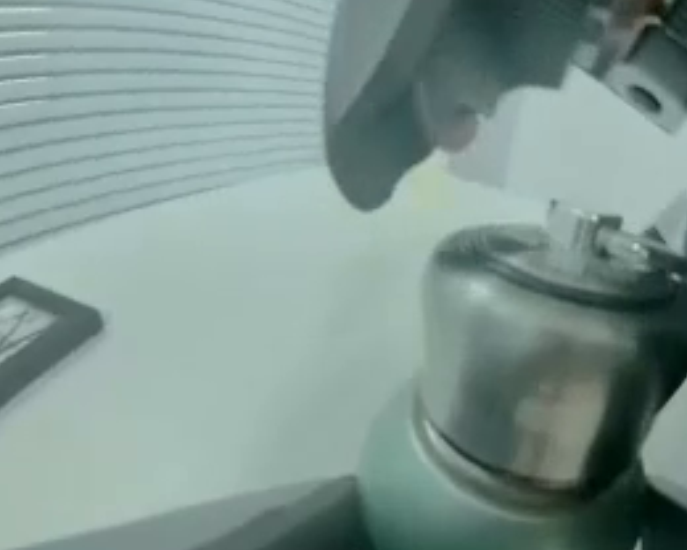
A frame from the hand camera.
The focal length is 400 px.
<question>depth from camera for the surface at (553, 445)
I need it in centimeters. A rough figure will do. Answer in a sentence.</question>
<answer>It's roughly 5 cm from the lens.</answer>
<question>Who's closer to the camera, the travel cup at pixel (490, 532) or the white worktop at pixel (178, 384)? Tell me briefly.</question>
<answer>The travel cup, I think.</answer>
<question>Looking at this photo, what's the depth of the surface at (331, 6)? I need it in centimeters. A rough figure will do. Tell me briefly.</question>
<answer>Looks like 61 cm.</answer>
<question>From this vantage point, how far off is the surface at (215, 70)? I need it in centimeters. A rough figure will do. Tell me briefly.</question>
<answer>Roughly 52 cm from the viewpoint.</answer>
